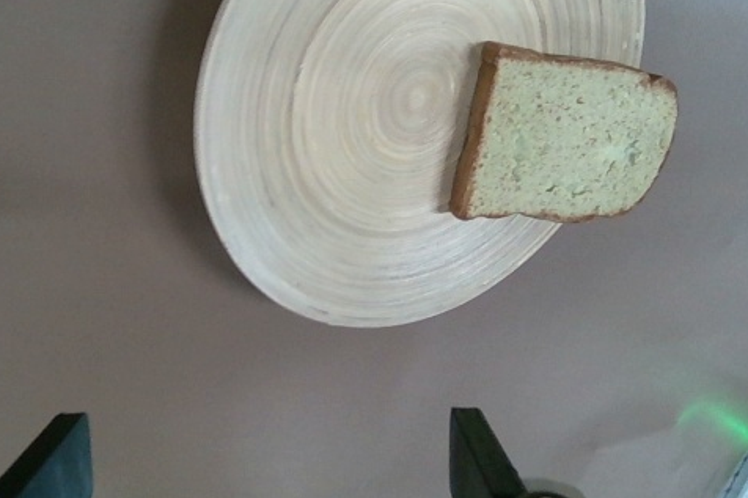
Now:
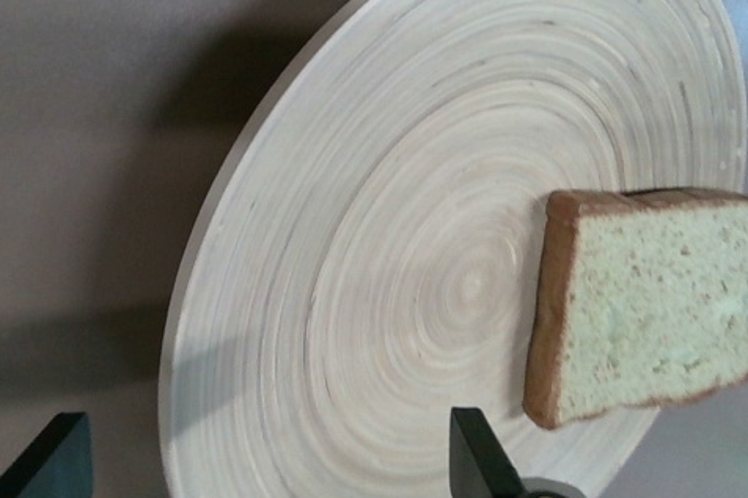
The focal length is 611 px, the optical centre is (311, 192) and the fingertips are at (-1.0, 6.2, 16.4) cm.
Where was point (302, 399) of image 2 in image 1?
[285, 138]
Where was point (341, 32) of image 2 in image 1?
out of view
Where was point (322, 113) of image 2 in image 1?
out of view
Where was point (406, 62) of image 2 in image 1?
out of view
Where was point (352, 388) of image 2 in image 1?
[321, 146]
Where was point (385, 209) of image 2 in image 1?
[356, 20]
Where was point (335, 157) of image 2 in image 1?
out of view
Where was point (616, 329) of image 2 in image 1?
[521, 151]
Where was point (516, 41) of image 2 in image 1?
out of view
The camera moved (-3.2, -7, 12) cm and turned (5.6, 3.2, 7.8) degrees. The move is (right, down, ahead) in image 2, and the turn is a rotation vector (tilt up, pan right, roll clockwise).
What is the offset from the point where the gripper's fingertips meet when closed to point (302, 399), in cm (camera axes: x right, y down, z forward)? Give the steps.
In image 1: (285, 138)
Lens distortion: small
Corrected for the turn = (285, 138) rotated by (-5.6, -3.2, -7.8) degrees = (248, 204)
Shift in y = 204 - 399 = -195 px
Pixels from centre = 204 - 192 = 12 px
Depth = (focal length · move down - pixels from centre · move ahead) / shift = (611 · (-7) - 12 · 12) / (-195) = (-4277 - 144) / (-195) = -4421 / (-195) = 22.7 cm
Right of the camera = (x - centre x) · depth / focal length = (302 - 311) · 22.7 / 611 = -0.3 cm
Down from the camera = (y - centre y) · depth / focal length = (399 - 192) · 22.7 / 611 = 7.7 cm
Offset = (right, down, depth) - fingertips = (-0.3, 7.7, 22.7) - (-1.0, 6.2, 16.4) = (0.7, 1.5, 6.3) cm
Would the fingertips close on that exact spot? no
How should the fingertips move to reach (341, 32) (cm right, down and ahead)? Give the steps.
In image 1: out of view, so can't triangulate
Estimated depth ≈ 16.5 cm
Right of the camera = (x - centre x) · depth / focal length = (341 - 311) · 16.5 / 611 = 0.8 cm
Down from the camera = (y - centre y) · depth / focal length = (32 - 192) · 16.5 / 611 = -4.3 cm
Offset = (right, down, depth) - fingertips = (0.8, -4.3, 16.5) - (-1.0, 6.2, 16.4) = (1.8, -10.5, 0.1) cm
Would the fingertips close on that exact spot? no
